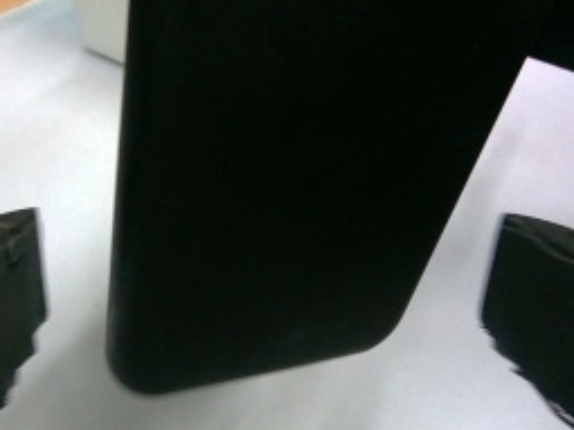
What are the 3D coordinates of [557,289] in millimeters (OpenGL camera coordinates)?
(41, -12, -82)

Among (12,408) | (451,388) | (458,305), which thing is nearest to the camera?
(12,408)

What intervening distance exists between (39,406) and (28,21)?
1.080 ft

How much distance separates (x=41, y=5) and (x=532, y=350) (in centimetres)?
45.4

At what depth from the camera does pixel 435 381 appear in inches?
8.98

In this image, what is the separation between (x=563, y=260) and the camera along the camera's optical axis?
8.0 centimetres

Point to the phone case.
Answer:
[291,149]

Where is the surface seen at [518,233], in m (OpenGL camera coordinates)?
(0.039, -0.003, -0.088)

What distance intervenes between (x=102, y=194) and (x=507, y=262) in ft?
0.751

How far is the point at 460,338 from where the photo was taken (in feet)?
0.805

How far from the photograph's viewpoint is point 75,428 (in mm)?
185

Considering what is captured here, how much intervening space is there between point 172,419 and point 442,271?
159mm

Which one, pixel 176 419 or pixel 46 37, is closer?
pixel 176 419

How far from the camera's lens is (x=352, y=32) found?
94 mm

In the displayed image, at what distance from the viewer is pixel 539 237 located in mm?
86

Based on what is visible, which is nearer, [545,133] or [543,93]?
[545,133]

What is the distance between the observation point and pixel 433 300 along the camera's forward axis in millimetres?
258

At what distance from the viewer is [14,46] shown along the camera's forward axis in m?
0.355
